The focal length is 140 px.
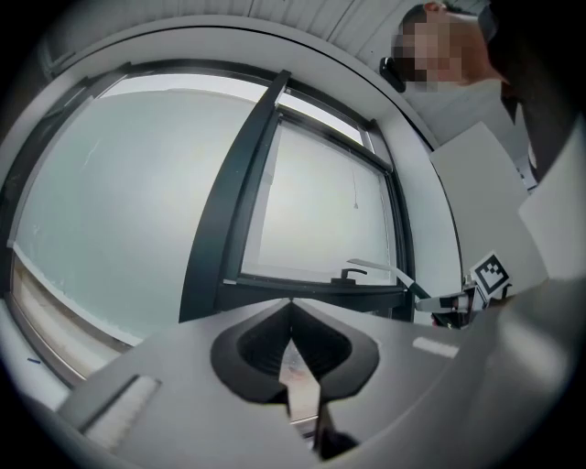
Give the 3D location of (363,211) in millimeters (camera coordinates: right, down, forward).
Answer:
(385, -129, 689)

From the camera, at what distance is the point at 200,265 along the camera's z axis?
26.8 centimetres

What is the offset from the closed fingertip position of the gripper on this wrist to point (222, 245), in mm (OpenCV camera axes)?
(-167, -31, 188)

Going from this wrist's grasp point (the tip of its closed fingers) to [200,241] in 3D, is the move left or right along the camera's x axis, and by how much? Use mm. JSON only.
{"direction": "left", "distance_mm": 214}

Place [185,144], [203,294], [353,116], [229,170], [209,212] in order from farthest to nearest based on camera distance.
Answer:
1. [353,116]
2. [185,144]
3. [229,170]
4. [209,212]
5. [203,294]

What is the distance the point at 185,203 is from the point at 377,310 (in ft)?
2.678

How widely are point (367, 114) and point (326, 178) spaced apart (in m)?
1.072

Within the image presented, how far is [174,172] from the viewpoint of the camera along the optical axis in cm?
35.8

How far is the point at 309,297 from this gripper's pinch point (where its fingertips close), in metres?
0.312

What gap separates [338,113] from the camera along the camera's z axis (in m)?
0.943

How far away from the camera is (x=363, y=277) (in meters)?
0.577

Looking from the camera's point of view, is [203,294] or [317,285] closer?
[203,294]

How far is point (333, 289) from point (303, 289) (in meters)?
0.113

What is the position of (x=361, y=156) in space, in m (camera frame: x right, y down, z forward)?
(0.406, -0.466, 0.701)

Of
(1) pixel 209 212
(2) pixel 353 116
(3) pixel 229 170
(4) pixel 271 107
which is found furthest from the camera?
(2) pixel 353 116

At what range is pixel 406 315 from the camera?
53.3 centimetres

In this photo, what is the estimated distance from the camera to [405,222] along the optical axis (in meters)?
0.669

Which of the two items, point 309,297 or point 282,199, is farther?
point 282,199

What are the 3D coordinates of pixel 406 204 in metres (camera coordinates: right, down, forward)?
(0.708, -0.188, 0.700)

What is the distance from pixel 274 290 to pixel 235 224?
0.668 ft

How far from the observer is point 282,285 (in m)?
0.368

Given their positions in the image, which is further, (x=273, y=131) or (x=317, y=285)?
(x=273, y=131)

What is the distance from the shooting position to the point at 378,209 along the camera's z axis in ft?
2.472

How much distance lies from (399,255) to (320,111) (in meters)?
1.108

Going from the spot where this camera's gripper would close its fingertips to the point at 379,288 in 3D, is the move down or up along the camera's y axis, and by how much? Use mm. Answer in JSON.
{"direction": "down", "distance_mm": 176}

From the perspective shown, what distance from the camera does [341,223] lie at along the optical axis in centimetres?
60.3

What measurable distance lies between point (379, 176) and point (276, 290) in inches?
38.99
